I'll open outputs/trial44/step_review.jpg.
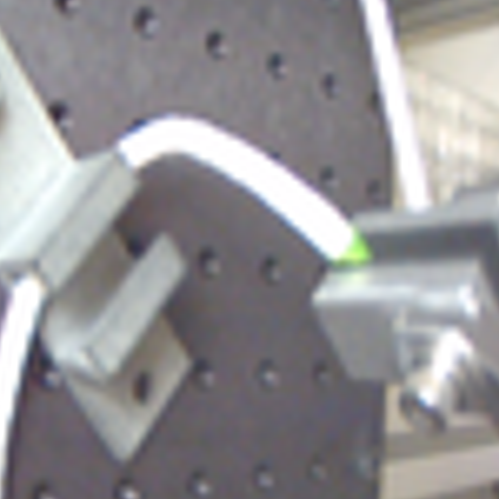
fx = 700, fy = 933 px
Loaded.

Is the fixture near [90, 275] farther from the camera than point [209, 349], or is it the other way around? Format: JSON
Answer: {"value": "point [209, 349]"}
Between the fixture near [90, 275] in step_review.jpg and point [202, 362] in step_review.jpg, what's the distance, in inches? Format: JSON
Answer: {"value_in": 1.8}
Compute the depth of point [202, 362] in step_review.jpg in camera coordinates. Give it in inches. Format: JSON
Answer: {"value_in": 8.0}
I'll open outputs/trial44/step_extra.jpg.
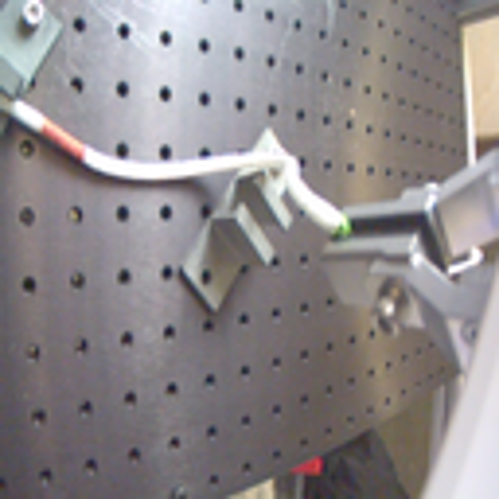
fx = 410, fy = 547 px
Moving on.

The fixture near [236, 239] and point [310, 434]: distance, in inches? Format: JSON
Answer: {"value_in": 5.1}
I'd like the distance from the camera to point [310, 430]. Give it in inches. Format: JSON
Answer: {"value_in": 11.1}
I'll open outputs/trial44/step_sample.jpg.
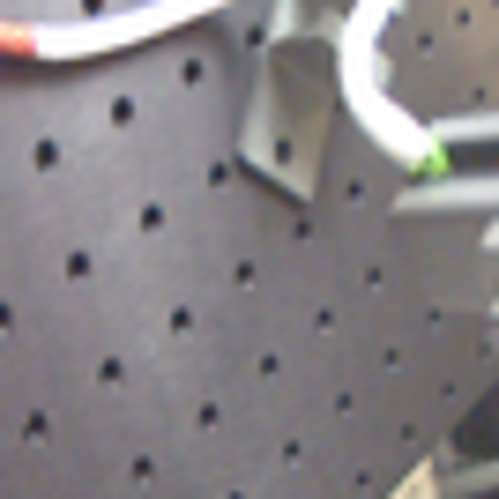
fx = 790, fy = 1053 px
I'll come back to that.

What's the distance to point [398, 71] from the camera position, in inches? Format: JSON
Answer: {"value_in": 10.7}
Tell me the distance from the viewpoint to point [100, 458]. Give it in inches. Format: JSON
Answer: {"value_in": 8.4}
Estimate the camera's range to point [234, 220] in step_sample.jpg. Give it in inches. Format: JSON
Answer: {"value_in": 9.3}
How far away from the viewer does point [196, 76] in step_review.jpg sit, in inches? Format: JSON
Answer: {"value_in": 7.9}
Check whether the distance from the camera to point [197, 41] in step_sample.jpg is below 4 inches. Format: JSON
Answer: {"value": false}
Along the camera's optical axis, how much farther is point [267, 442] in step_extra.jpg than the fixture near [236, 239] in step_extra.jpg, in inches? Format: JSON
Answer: {"value_in": 1.5}
